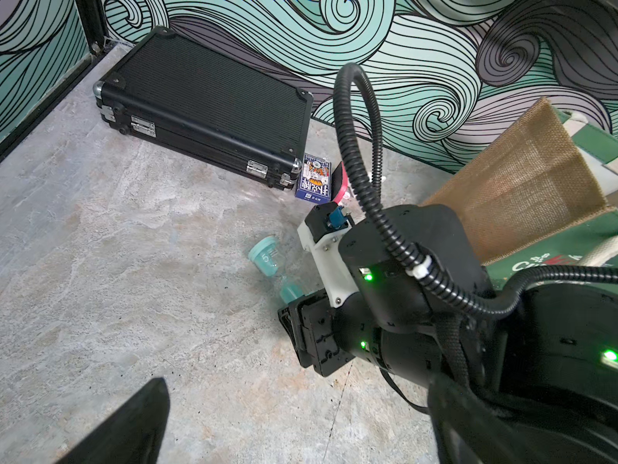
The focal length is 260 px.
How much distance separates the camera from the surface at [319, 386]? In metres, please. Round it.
Somewhere near 0.31 metres.
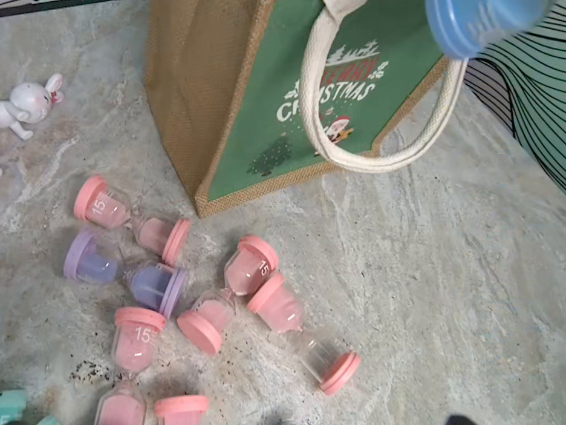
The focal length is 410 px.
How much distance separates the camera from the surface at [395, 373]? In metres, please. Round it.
Somewhere near 0.42 metres.
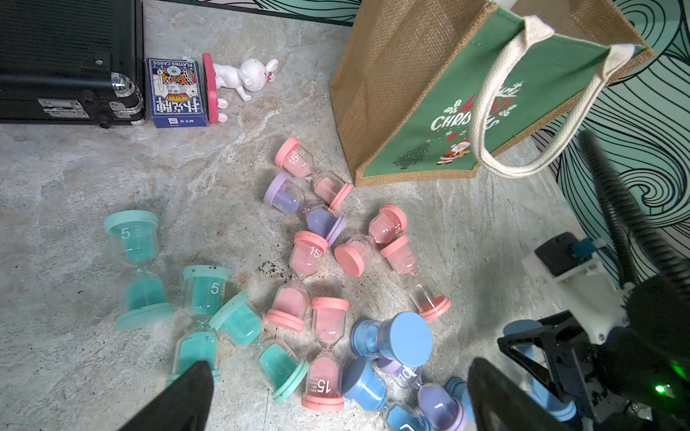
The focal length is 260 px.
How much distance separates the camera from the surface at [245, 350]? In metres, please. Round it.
Somewhere near 0.27 metres.
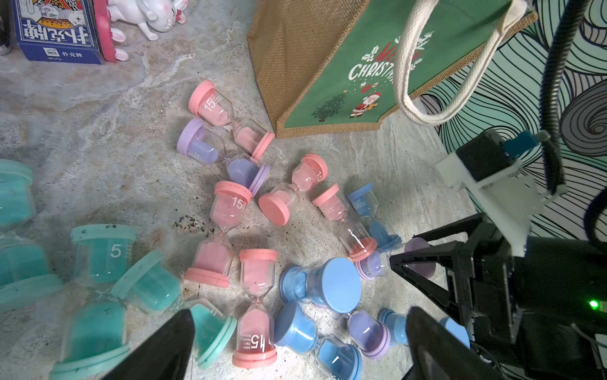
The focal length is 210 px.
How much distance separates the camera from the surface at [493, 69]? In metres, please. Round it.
Somewhere near 0.52 metres.
